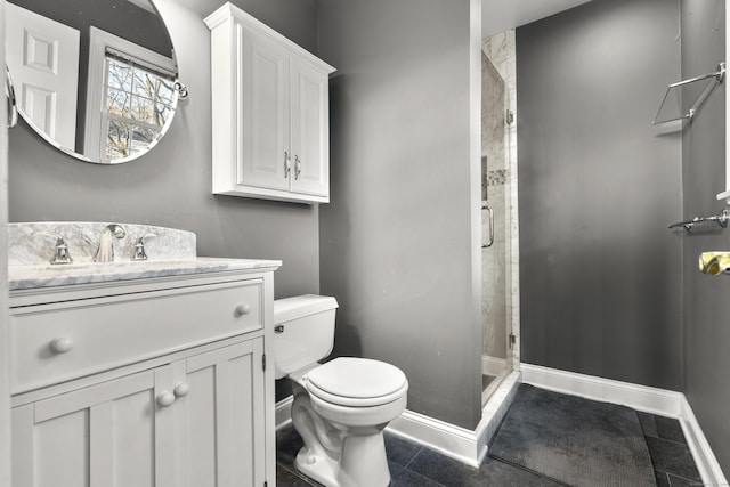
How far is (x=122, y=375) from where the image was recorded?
809 millimetres

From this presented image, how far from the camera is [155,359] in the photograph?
87 cm

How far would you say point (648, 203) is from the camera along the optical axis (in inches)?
80.9

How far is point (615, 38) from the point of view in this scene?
2.15 meters

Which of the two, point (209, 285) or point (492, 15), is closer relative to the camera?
point (209, 285)

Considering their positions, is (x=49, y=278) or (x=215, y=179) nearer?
(x=49, y=278)

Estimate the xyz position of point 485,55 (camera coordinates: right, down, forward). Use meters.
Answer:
(0.86, -1.34, 2.39)

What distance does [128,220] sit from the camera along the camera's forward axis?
1.31 meters

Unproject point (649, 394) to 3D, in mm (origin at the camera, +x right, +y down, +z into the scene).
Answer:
(1720, 910, 2031)

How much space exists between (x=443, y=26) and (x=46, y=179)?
177cm

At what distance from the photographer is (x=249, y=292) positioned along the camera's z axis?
1.12 metres

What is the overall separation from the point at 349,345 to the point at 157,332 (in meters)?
1.28

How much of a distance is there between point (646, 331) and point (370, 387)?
1859mm

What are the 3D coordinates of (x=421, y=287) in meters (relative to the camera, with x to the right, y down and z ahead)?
(0.29, 0.23, 1.74)

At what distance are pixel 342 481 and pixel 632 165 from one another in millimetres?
2397

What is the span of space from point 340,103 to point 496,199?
4.35 feet

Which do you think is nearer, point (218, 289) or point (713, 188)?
point (218, 289)

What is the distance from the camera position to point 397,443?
1.71m

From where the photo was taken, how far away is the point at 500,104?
2.48 meters

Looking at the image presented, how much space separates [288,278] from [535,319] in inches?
70.3

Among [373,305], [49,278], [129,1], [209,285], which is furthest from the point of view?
[373,305]

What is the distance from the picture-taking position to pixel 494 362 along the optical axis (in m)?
2.39

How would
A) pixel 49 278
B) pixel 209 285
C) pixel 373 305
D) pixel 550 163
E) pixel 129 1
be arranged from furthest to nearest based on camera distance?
1. pixel 550 163
2. pixel 373 305
3. pixel 129 1
4. pixel 209 285
5. pixel 49 278
